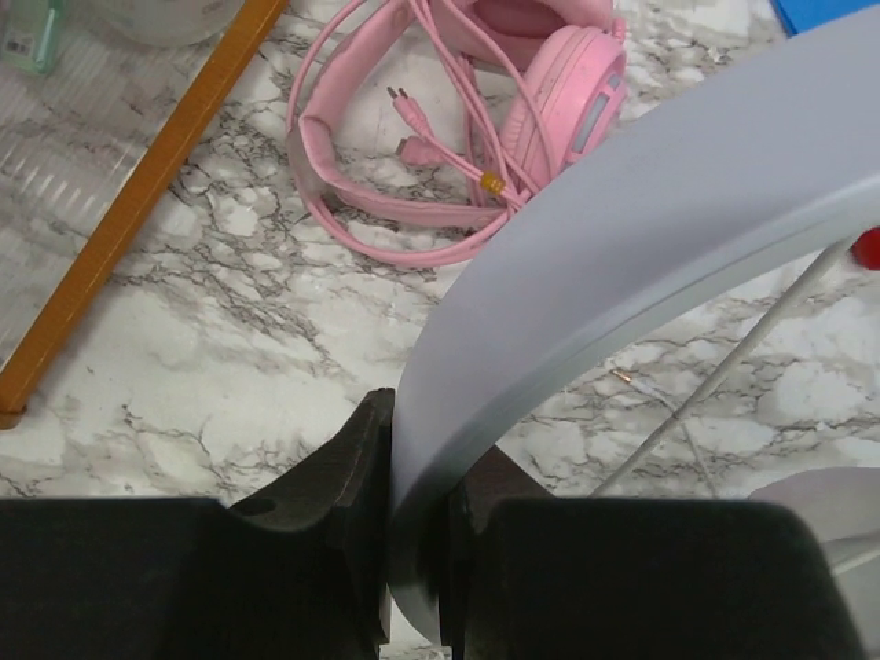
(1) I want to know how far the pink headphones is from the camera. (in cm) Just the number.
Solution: 28.1
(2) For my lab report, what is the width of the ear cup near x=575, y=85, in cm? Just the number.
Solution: 5.3
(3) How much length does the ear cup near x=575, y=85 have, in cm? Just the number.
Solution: 8.1
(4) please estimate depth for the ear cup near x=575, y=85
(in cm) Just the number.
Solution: 27.6
